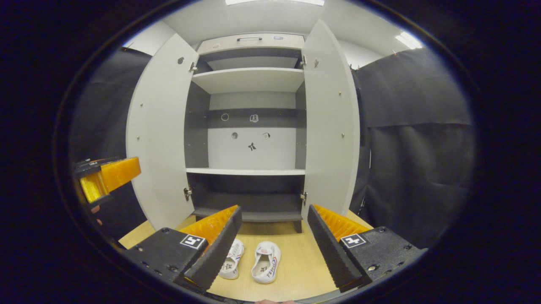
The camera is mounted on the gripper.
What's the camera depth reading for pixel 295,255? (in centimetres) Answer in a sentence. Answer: The distance between the camera and pixel 295,255 comes out to 34.2 cm.
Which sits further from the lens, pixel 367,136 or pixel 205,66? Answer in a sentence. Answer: Between pixel 205,66 and pixel 367,136, the greater distance from the camera belongs to pixel 367,136.
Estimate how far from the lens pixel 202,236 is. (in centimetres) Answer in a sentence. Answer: The depth of pixel 202,236 is 7.6 cm.
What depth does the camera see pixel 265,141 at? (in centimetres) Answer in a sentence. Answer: The camera sees pixel 265,141 at a depth of 70.5 cm.
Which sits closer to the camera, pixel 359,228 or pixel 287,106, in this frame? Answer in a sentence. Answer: Looking at pixel 359,228 and pixel 287,106, what sits nearer the lens is pixel 359,228.
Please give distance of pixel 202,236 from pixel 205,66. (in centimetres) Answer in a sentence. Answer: Taking depth into account, pixel 202,236 and pixel 205,66 are 75.6 cm apart.
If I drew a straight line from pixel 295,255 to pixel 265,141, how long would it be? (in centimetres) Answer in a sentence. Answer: The distance separating pixel 295,255 and pixel 265,141 is roughly 61.9 cm.
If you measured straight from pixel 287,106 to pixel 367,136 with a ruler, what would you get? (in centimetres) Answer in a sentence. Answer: The distance from pixel 287,106 to pixel 367,136 is 77.7 cm.
